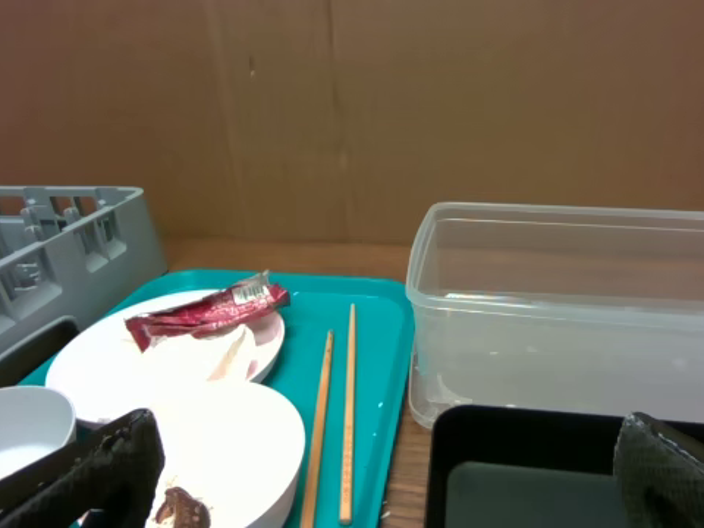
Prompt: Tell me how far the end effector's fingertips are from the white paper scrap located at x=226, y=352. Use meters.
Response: 0.320 metres

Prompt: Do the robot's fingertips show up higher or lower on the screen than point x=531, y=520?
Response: higher

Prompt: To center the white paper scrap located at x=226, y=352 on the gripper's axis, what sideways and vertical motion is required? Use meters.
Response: left: 0.131 metres, down: 0.156 metres

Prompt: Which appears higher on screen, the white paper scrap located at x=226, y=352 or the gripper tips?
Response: the white paper scrap located at x=226, y=352

